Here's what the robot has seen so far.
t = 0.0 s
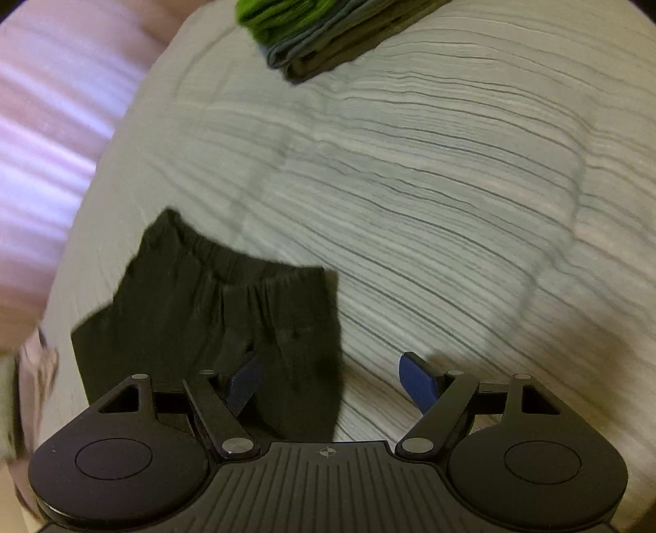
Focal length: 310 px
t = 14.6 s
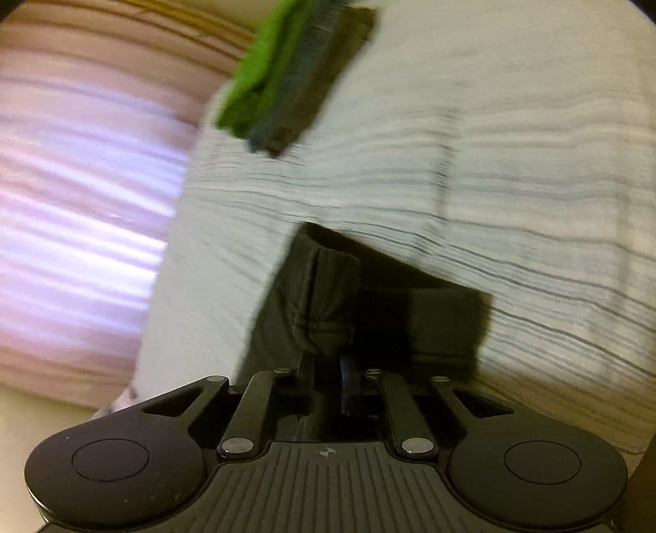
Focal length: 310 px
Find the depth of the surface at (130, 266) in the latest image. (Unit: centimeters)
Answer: 161.3 cm
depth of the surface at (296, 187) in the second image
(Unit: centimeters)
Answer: 43.2 cm
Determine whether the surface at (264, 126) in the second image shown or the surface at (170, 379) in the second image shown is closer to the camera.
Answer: the surface at (264, 126) in the second image shown
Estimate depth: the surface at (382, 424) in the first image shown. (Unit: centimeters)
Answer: 20.4 cm
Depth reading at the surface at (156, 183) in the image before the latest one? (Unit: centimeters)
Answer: 49.1 cm
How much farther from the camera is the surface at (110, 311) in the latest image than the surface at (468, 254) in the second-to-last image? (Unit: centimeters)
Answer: 139.9 cm
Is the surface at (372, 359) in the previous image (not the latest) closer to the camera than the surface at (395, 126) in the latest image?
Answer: yes
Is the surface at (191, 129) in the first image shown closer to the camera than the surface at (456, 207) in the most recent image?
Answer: no
